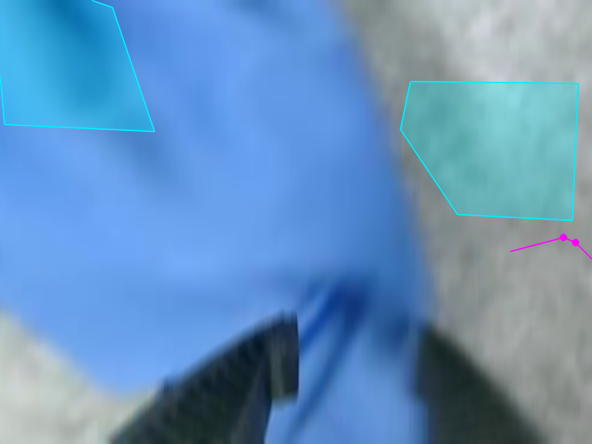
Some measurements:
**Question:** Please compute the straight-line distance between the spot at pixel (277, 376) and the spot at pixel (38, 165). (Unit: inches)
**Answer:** 3.9 inches.

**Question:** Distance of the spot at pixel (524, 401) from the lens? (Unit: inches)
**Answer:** 7.9 inches.

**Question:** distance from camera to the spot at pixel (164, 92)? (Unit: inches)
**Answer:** 6.3 inches.

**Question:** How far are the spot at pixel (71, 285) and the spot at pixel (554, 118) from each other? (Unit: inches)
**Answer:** 6.6 inches.

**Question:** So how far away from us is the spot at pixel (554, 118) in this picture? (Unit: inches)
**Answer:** 7.1 inches.

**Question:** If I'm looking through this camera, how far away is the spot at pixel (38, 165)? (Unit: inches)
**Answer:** 6.6 inches.

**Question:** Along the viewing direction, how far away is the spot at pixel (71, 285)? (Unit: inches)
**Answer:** 6.9 inches.

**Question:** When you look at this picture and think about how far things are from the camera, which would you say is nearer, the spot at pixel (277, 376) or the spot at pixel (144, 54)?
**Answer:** The spot at pixel (277, 376).

